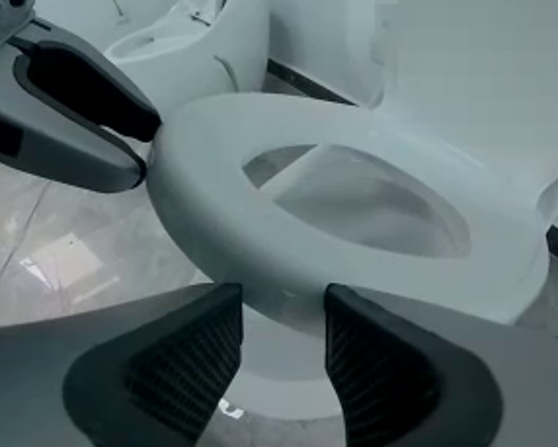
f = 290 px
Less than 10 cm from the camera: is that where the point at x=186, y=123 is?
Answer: No.
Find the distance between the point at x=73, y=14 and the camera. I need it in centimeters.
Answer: About 110.0 cm.
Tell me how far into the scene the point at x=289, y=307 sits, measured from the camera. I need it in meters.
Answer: About 0.129 m.
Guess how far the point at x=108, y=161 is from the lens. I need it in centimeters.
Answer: About 13.0 cm.
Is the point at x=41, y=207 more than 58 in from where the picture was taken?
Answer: No.
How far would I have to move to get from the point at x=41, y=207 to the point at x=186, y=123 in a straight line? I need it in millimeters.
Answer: About 1216 mm.
